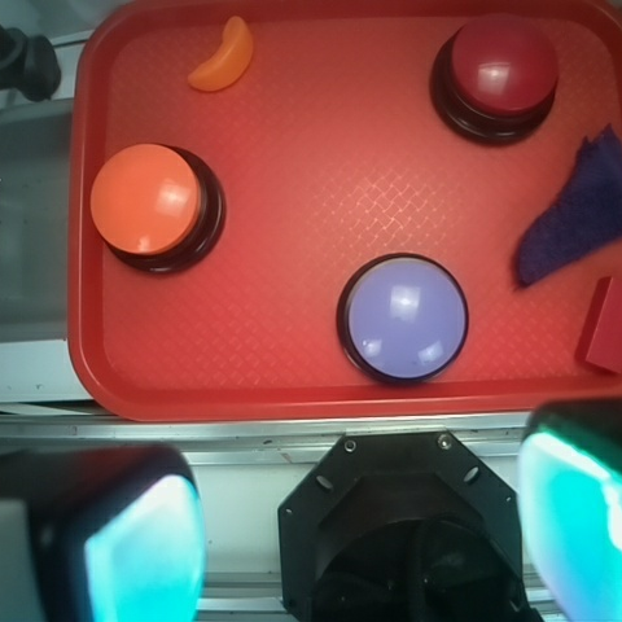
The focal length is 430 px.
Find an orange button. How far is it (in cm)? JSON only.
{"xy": [147, 188], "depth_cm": 25.7}
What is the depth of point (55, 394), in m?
0.287
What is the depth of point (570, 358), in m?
0.287
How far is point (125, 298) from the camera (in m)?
0.286
